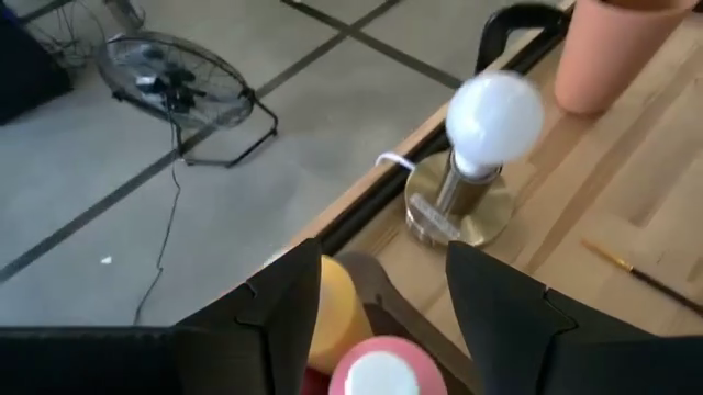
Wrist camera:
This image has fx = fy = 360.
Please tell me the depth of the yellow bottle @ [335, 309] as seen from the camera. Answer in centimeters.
16.1 cm
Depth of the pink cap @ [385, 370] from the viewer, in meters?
0.129 m
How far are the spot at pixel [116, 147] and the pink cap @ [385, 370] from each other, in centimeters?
203.0 cm
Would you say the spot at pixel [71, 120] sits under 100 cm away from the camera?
No
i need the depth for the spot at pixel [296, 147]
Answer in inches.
61.6 in
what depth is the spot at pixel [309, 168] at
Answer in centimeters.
148.3 cm
